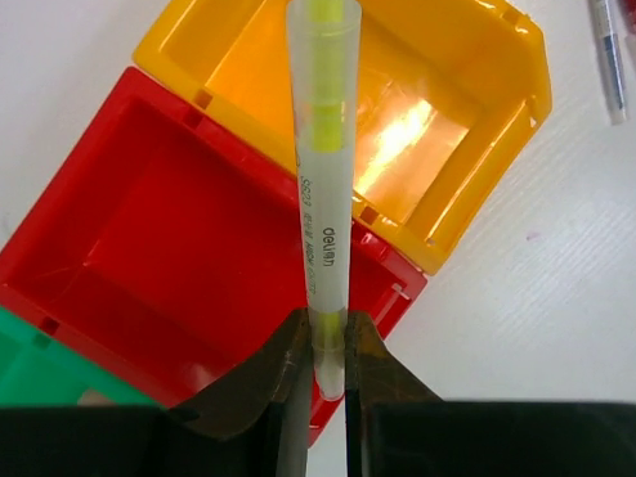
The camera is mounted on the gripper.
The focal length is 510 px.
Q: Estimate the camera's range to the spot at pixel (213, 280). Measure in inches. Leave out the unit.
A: 11.8
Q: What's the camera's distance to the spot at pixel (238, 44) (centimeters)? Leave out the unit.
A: 29.1
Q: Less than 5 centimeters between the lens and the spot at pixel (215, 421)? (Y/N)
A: N
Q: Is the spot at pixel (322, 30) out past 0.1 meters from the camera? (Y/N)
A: N
